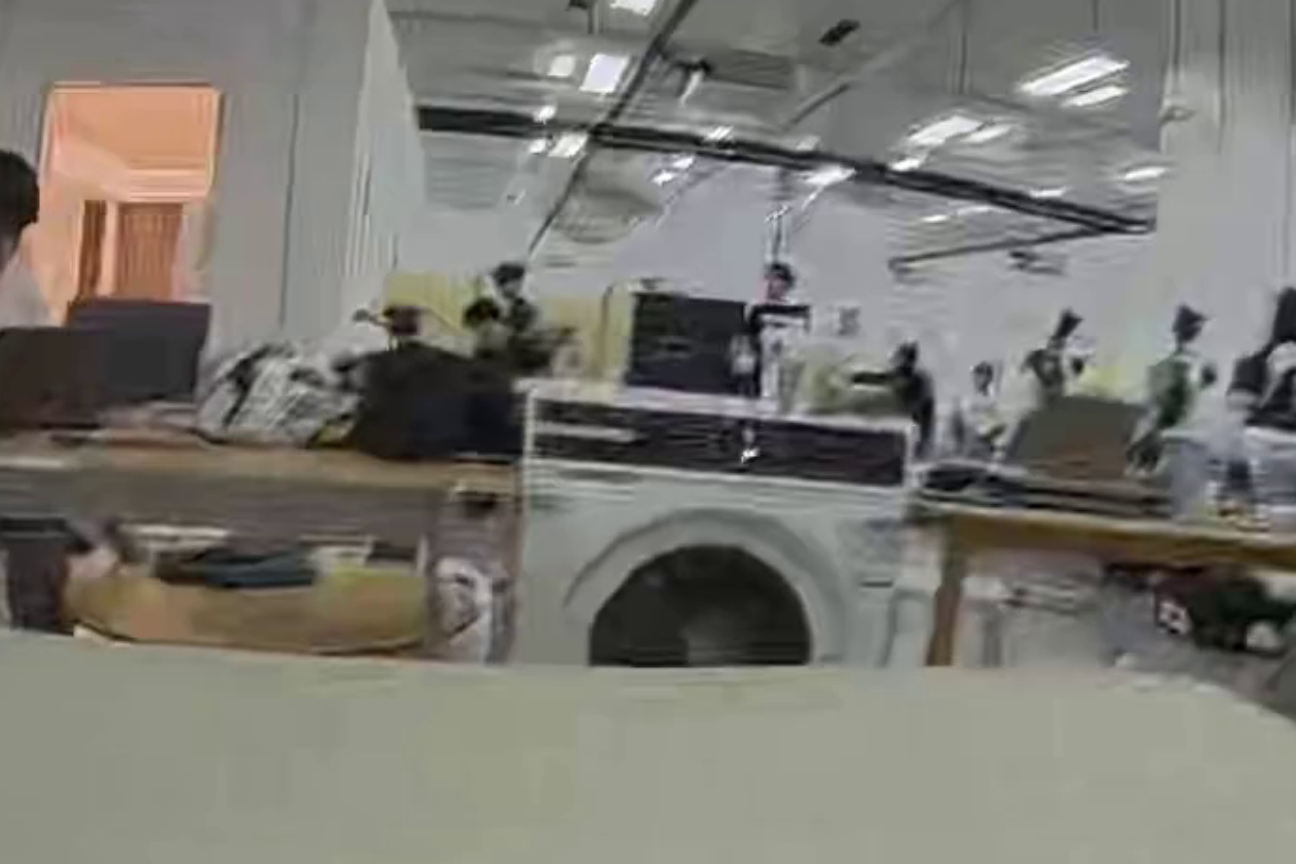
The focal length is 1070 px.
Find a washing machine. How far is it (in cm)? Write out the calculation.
Position in the image: (695, 532)
Opposite edges: (526, 522), (904, 542)
Apparent span = sqrt((904 - 526)**2 + (542 - 522)**2) = 379 px
Actual span ~ 57.5 cm
Distance from the camera = focal length * actual span / apparent span = 1070 * 57.5 / 379 = 162.3 cm
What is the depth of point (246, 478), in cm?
138.5
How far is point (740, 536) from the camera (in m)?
1.57
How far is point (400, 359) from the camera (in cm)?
155.8
